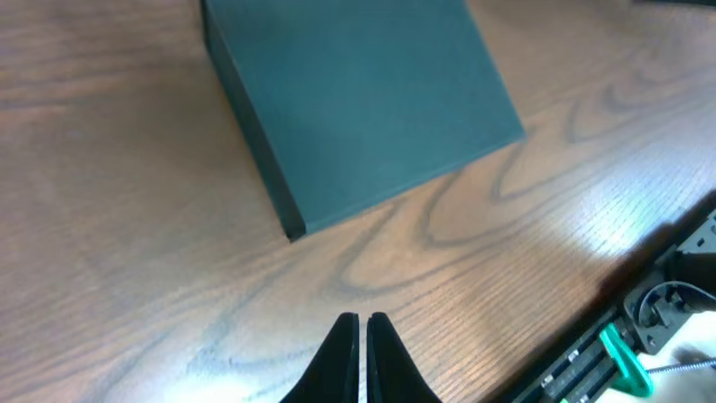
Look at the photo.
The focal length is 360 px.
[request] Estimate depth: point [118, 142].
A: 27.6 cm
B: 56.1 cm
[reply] A: 27.6 cm
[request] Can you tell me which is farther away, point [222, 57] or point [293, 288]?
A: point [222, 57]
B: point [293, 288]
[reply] B: point [293, 288]
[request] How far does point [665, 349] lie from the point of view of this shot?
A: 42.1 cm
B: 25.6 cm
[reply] A: 42.1 cm
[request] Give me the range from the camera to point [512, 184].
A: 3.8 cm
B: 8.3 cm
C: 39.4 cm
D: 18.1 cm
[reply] C: 39.4 cm
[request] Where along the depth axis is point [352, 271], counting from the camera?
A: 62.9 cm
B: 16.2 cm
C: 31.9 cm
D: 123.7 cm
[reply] C: 31.9 cm
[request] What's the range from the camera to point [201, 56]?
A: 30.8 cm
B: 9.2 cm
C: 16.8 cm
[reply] A: 30.8 cm
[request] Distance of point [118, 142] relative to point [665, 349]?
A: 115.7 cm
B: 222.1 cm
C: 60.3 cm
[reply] C: 60.3 cm
